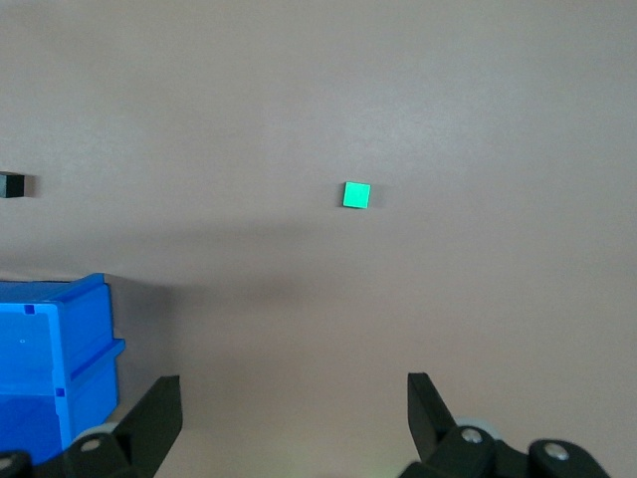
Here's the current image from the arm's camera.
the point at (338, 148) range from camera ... 22.9 inches.
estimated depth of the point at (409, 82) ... 22.1 inches.
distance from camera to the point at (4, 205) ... 24.3 inches.
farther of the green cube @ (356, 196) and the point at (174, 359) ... The point at (174, 359).
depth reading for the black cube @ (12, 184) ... 23.0 inches.
